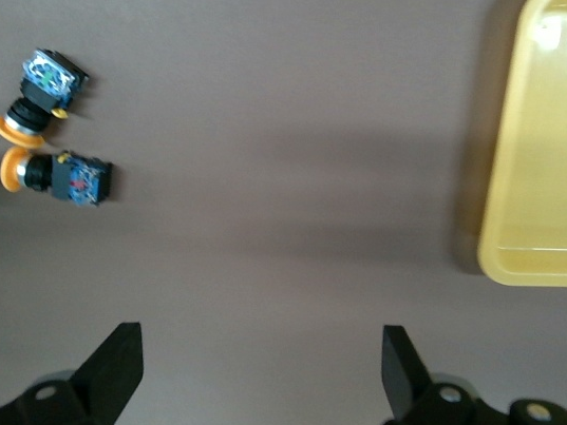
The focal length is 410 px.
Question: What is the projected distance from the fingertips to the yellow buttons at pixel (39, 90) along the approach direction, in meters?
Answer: 0.170 m

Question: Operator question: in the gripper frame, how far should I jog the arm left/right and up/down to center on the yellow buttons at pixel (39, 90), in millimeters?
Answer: 186 mm to the left, 116 mm up

